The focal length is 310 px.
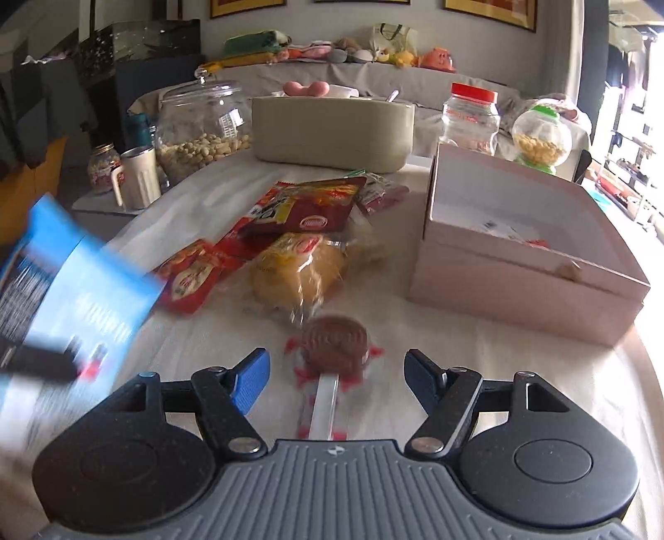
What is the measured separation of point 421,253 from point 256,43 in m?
2.304

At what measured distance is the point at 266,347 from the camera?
18.7 centimetres

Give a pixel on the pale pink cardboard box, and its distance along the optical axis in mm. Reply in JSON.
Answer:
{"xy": [523, 287], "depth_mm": 182}

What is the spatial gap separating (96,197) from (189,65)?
6.173 feet

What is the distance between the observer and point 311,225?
240 mm

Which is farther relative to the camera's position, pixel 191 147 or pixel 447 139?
pixel 191 147

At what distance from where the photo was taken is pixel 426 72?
5.203 ft

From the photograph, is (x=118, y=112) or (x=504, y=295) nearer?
(x=504, y=295)

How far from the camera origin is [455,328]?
200mm

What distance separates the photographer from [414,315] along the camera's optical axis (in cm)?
21.0

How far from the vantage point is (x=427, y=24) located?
1490 mm

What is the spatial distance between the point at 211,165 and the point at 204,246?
0.237 meters

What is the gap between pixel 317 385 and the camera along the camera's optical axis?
16.8cm

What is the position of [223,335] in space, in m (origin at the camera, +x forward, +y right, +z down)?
(0.192, -0.074, 0.036)

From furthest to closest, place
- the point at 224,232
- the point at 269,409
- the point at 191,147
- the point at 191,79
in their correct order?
the point at 191,79 → the point at 191,147 → the point at 224,232 → the point at 269,409

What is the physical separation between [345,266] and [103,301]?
0.172 m

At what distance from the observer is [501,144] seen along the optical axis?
3.995ft

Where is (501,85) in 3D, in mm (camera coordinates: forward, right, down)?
(1495, 1081, -1274)

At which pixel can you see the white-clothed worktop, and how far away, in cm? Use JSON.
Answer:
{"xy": [519, 357], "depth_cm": 17.9}
